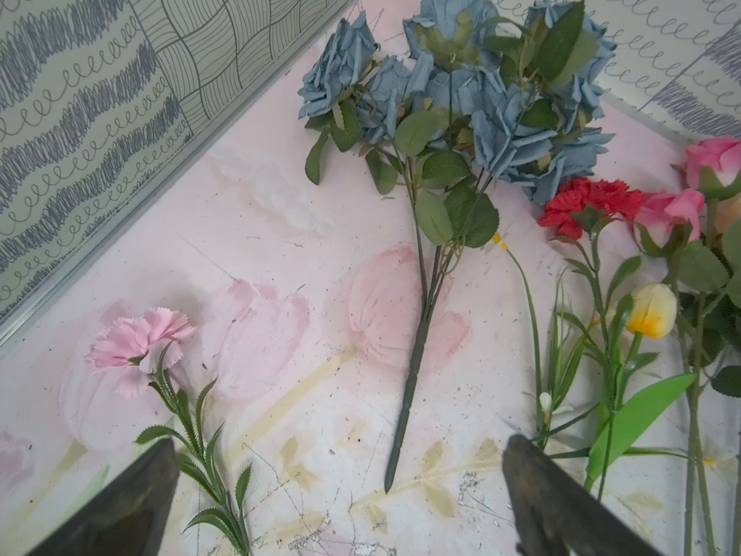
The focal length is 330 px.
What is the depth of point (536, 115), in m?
0.292
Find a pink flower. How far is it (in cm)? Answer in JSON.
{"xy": [725, 155], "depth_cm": 31.2}
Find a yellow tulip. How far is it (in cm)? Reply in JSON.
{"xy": [656, 301], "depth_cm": 27.1}
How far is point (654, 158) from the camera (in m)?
0.359
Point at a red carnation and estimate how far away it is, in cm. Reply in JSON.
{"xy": [610, 196], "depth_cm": 27.4}
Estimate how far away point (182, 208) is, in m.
0.319
